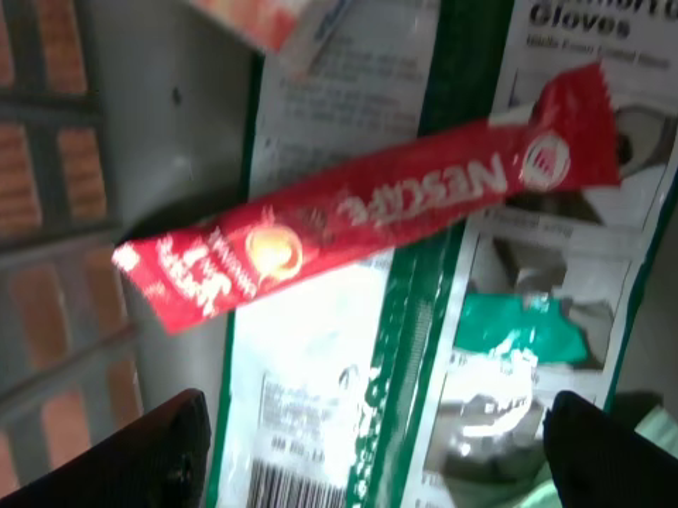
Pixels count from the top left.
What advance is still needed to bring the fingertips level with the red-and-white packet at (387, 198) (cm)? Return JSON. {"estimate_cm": 5.3}
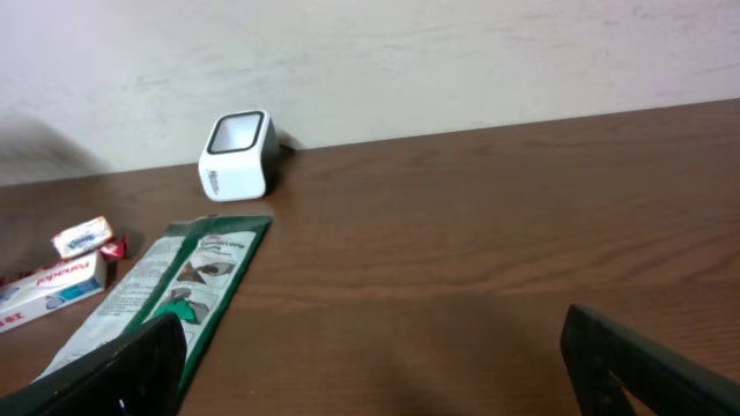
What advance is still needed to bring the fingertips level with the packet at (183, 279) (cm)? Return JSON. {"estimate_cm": 22.5}
